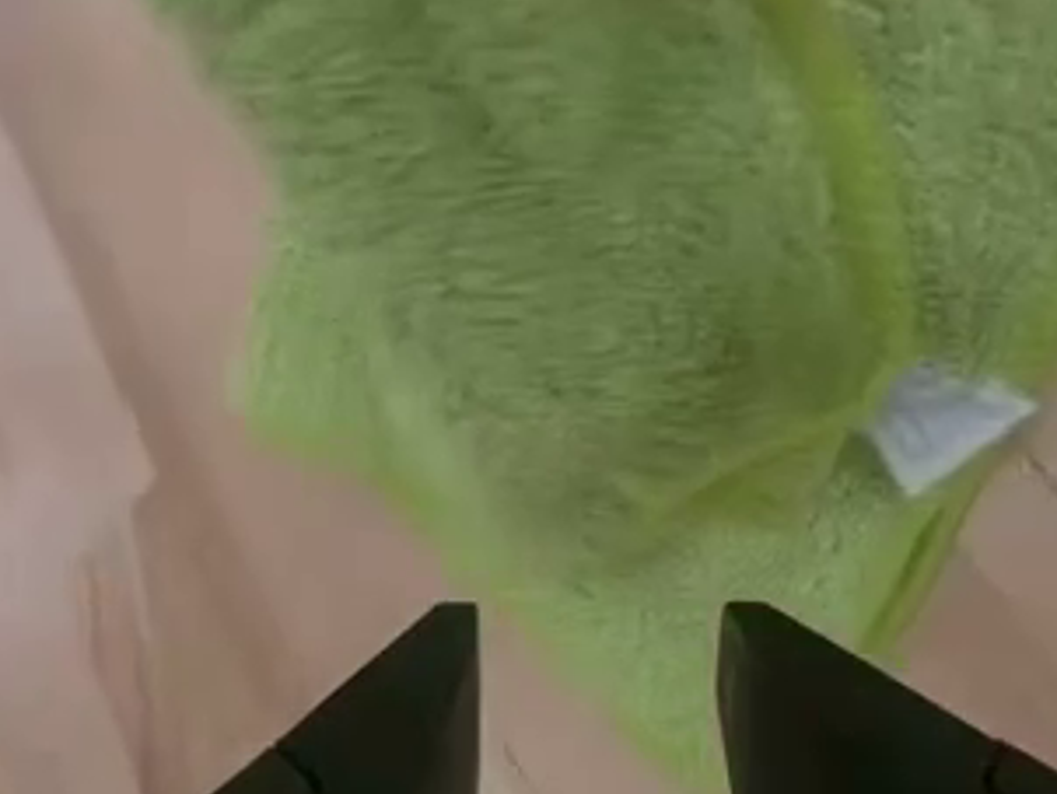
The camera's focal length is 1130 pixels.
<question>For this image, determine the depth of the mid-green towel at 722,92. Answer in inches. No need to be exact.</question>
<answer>7</answer>
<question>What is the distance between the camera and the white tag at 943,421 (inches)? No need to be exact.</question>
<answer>6</answer>
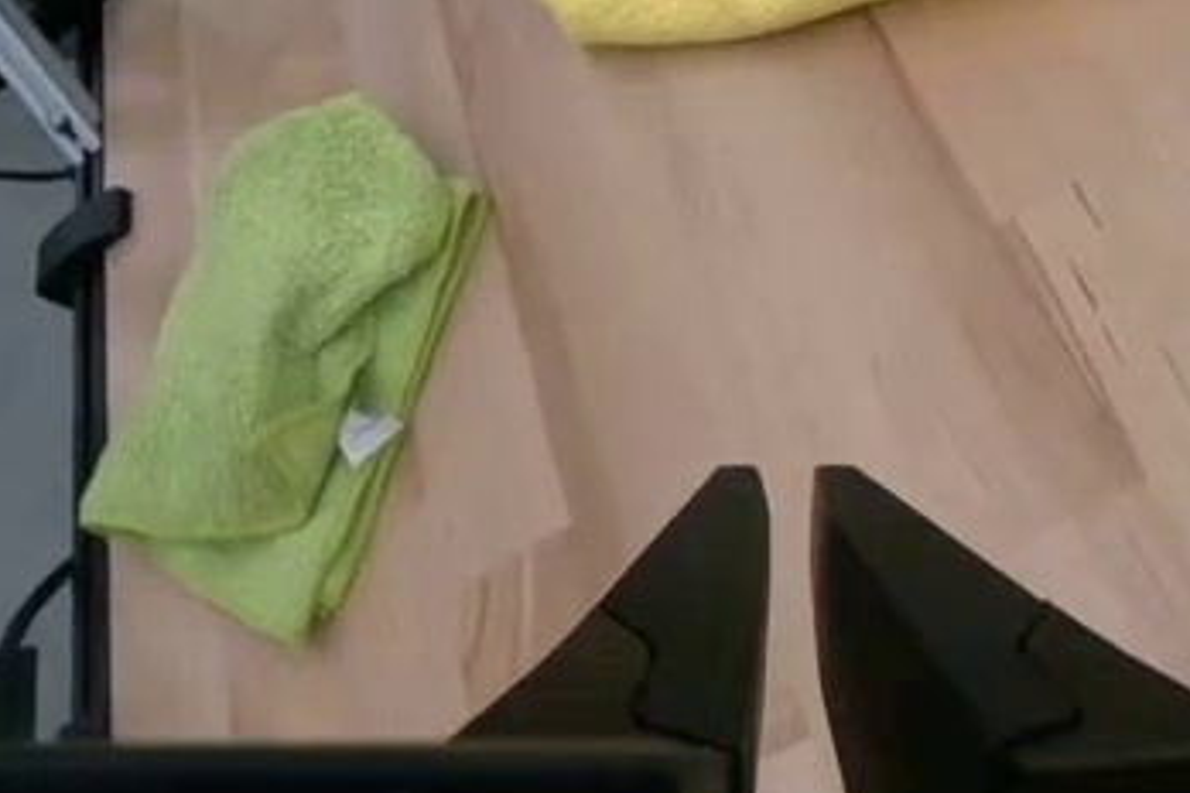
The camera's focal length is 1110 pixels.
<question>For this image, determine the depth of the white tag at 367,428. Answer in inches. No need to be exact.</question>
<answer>14</answer>
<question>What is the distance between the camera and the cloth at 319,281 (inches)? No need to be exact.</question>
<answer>14</answer>
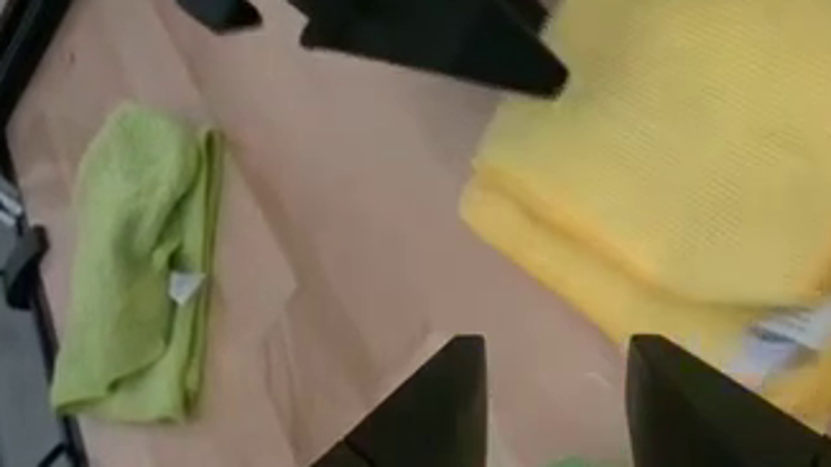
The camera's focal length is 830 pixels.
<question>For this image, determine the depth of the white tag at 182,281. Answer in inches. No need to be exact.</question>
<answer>17</answer>
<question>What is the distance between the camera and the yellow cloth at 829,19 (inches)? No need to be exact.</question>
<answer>9</answer>
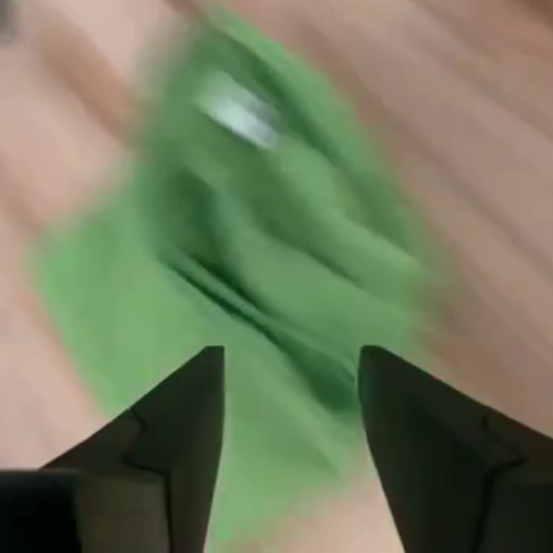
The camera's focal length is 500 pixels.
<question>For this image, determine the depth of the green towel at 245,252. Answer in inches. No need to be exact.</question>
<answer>9</answer>
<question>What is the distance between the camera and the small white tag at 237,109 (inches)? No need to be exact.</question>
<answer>9</answer>
